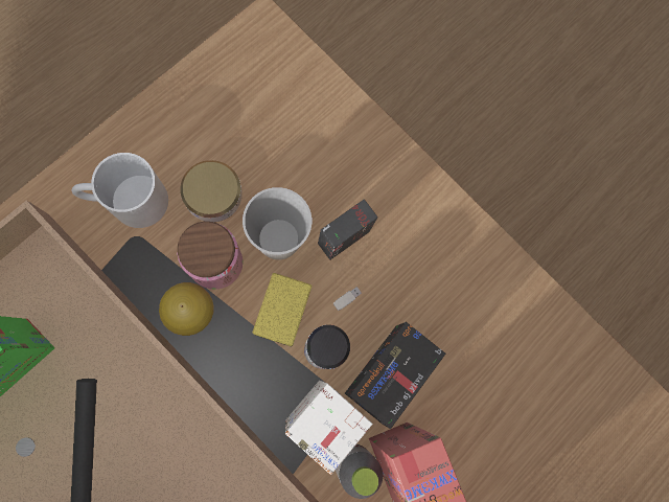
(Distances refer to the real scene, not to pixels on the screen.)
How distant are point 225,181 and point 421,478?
1.554 feet

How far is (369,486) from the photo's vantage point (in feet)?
2.275

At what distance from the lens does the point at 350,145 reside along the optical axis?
914 mm

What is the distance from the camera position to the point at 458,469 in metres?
0.834

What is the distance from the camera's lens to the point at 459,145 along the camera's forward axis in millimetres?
1789

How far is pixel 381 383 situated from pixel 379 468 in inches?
4.05

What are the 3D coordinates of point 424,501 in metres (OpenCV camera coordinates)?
(0.096, 0.267, 0.637)

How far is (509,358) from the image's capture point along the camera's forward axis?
869 mm

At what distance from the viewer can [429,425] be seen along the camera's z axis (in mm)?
843

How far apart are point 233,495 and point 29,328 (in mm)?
350

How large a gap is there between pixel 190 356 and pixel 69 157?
0.342 meters

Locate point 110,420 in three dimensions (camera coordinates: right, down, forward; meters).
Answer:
(-0.303, 0.229, 0.810)

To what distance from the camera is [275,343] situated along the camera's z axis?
0.848 meters

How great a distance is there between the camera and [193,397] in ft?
2.702

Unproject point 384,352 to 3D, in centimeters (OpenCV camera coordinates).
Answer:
(6.5, 13.3, 77.9)

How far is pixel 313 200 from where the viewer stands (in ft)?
2.930

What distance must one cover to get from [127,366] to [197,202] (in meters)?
0.246
